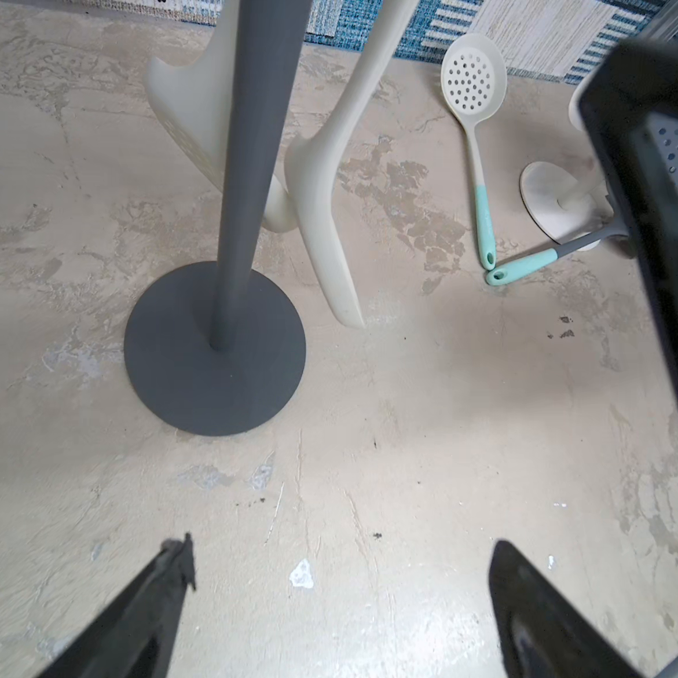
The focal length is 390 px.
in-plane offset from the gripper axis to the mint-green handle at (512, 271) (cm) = 19.4 right, 4.8 down
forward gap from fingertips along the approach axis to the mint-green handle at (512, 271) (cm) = 36.2
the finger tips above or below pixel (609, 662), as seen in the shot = above
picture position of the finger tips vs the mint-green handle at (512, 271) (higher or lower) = lower
